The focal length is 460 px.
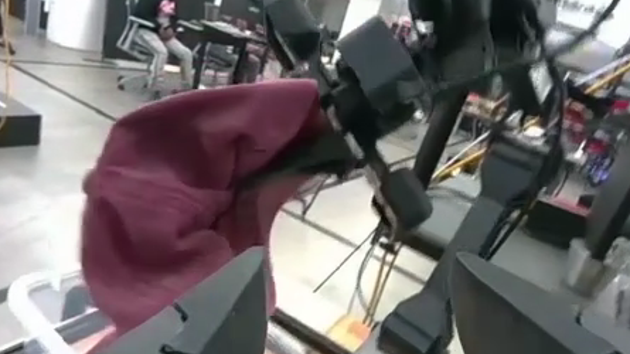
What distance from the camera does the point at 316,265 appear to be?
264.0 cm

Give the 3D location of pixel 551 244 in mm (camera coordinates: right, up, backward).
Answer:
(543, -154, -1033)

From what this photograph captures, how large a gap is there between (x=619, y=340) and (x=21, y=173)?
10.496ft

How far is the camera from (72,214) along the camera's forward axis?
2.48 meters

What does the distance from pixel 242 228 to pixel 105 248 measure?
0.08m

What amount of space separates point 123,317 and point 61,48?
20.461 feet

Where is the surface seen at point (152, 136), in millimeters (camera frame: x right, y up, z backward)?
(-94, 23, -268)

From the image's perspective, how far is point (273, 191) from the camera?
0.31 m

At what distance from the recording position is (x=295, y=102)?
277mm

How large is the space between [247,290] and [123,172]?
0.21 meters

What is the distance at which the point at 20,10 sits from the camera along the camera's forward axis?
17.611 feet

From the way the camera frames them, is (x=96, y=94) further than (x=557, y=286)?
Yes

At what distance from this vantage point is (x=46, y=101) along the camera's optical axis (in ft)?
12.95

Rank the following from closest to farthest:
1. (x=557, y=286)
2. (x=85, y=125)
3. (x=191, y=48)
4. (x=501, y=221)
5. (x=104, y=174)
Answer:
1. (x=104, y=174)
2. (x=501, y=221)
3. (x=557, y=286)
4. (x=85, y=125)
5. (x=191, y=48)

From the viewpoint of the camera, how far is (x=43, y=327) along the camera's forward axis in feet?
1.32

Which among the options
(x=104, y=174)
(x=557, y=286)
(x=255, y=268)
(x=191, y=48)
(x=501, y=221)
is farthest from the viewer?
(x=191, y=48)

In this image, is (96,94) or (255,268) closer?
(255,268)

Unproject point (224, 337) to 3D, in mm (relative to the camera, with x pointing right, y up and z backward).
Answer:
(-13, -24, -68)

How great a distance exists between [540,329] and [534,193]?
21.16 inches

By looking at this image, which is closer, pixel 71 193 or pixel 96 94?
pixel 71 193

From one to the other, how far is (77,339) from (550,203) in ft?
3.17

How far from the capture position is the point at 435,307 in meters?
0.56

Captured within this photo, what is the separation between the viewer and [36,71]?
4613 mm
